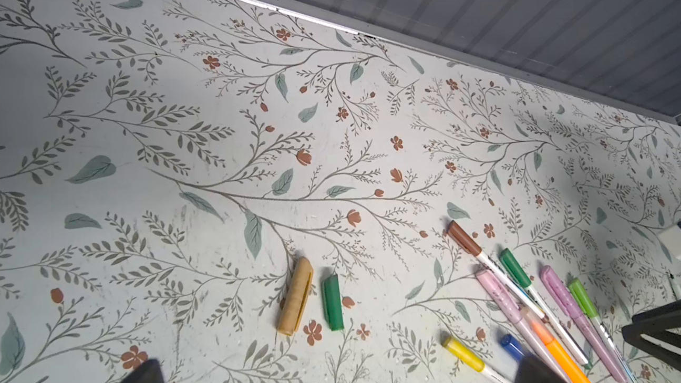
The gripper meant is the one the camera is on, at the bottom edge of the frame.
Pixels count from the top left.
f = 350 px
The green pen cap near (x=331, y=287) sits 8.3in from the gripper's fingertips.
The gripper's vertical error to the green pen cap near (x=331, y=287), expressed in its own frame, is 5.0in down.
